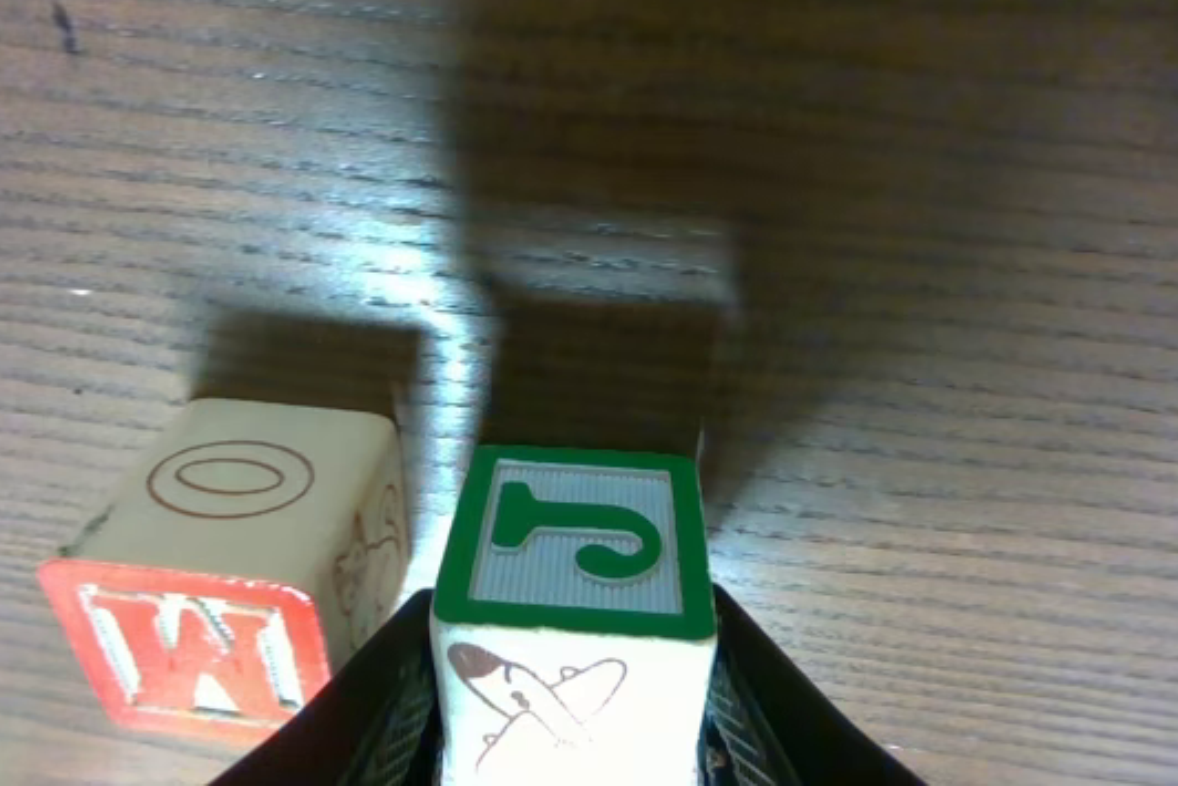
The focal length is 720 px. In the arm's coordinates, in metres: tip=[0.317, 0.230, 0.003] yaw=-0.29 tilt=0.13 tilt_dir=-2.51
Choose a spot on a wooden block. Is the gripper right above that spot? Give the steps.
Wooden block: at (581, 541)
Spot straight below the gripper: (554, 648)
Gap right in the picture ≈ 0.003 m
Gap up in the picture ≈ 0.023 m
Picture right, in the arm's axes = (cos(yaw), sin(yaw)) = (cos(-0.29), sin(-0.29)) = (0.958, -0.286)
Picture up, in the arm's axes = (-sin(yaw), cos(yaw)) = (0.286, 0.958)
Move = gap right · picture right + gap up · picture up = 0.003 · (0.958, -0.286) + 0.023 · (0.286, 0.958) = (0.009, 0.021) m
Target = tip + move = (0.317, 0.230) + (0.009, 0.021) = (0.326, 0.251) m
Distance to move = √(0.009² + 0.021²) = 0.023 m
Lined up (within 0.02 m)? 0.023 ≥ 0.02, so no
